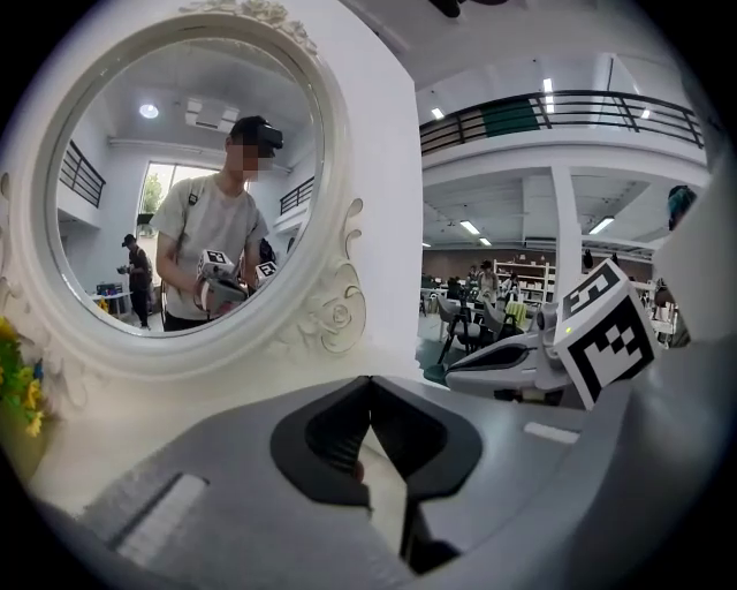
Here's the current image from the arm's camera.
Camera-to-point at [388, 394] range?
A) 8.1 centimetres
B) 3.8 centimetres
A
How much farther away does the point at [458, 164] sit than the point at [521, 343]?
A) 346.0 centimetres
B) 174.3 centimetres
B
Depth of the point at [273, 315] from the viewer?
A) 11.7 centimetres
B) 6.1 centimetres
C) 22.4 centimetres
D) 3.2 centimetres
C
